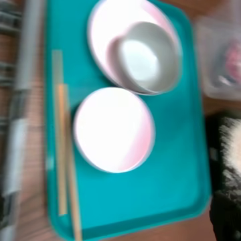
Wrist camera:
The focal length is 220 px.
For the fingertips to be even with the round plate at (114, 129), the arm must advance 8.1 inches.
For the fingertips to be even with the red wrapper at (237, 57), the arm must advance 13.0 inches.
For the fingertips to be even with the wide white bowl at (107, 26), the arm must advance 13.1 inches.
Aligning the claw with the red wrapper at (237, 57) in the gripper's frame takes 9.3 inches right and 0.2 inches up.
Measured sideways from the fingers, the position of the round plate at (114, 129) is 0.4 inches right.
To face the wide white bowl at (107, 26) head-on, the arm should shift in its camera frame up.
